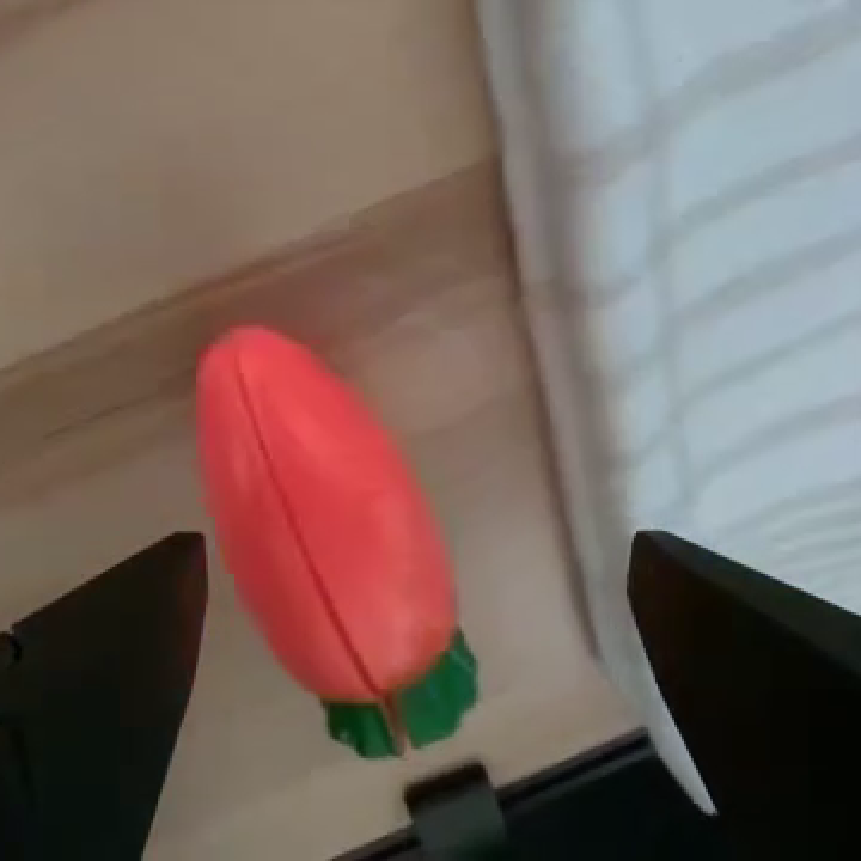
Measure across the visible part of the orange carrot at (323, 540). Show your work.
Real span ≈ 3.4 cm
Edge pixels: (235, 582), (421, 495)
Apparent span = sqrt((421 - 235)^2 + (582 - 495)^2) = 205 px
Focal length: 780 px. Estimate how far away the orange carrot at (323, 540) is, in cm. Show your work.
Distance = focal length * real span / apparent span = 780 * 3.4 / 205 = 12.9 cm
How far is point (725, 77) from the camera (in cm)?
11.2
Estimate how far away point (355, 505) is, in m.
0.122
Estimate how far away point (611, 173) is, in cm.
11.3
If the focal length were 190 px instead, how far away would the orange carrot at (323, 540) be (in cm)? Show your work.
Distance = focal length * real span / apparent span = 190 * 3.4 / 205 = 3.2 cm
